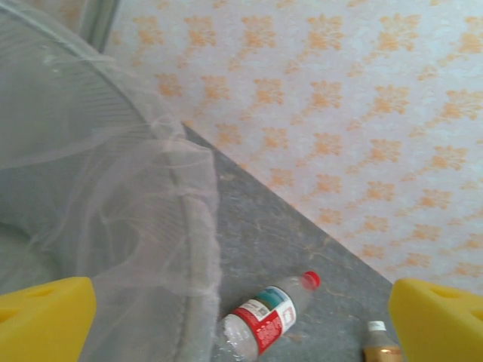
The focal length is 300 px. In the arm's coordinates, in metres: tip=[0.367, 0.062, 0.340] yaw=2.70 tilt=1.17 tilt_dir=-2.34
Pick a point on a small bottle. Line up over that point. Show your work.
Small bottle: at (255, 324)
Going straight down, the gripper lands at: (163, 320)
Offset right in the image ≈ 0.215 m
Offset up in the image ≈ 0.044 m
Image right, in the arm's axes = (cos(yaw), sin(yaw)) = (cos(2.70), sin(2.70)) = (-0.904, 0.427)
Image up, in the arm's axes = (-sin(yaw), cos(yaw)) = (-0.427, -0.904)
Move = offset right × image right + offset up × image up = 0.215 × (-0.904, 0.427) + 0.044 × (-0.427, -0.904) = (-0.213, 0.052) m
Target = tip + move = (0.367, 0.062) + (-0.213, 0.052) = (0.154, 0.114) m
Length of the move = √((-0.213)² + 0.052²) = 0.219 m
Lined up to begin with (within 0.02 m)? 0.219 ≥ 0.02, so no
